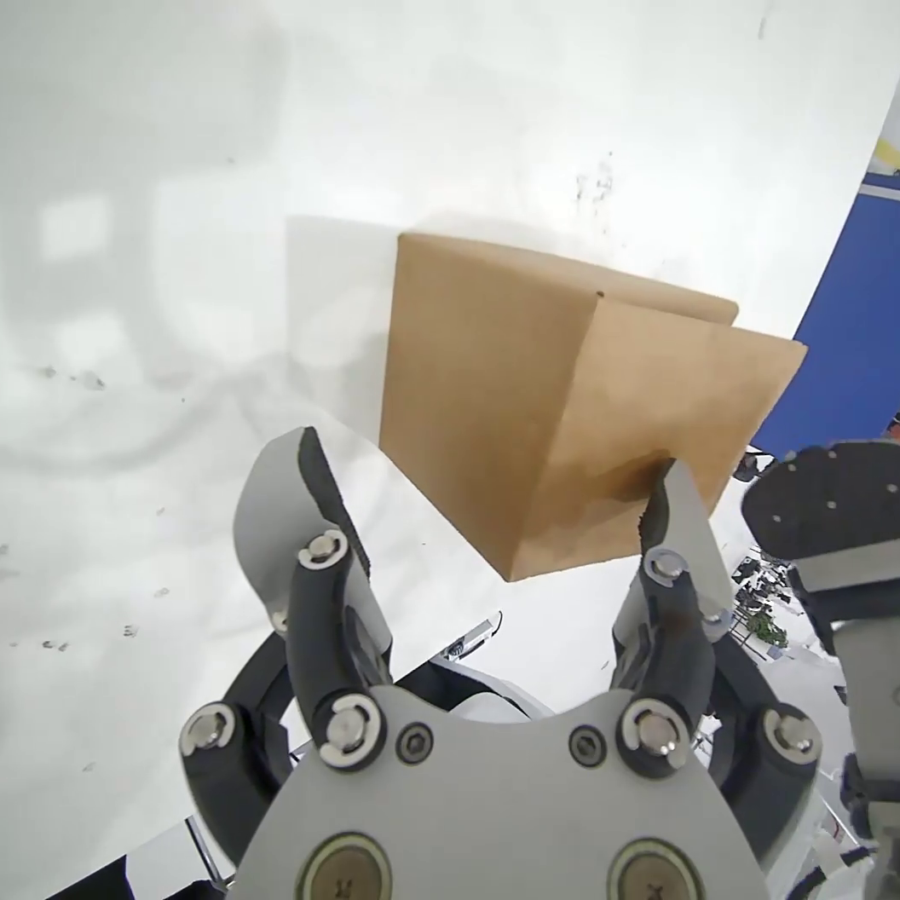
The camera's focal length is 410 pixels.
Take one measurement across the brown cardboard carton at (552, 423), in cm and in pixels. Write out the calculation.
Actual size ~ 13.0 cm
Opposite edges: (383, 381), (733, 468)
Size in the image = sqrt((733 - 383)**2 + (468 - 381)**2) = 361 px
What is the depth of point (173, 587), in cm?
13.7
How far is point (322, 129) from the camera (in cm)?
10.1
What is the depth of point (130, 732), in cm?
15.2
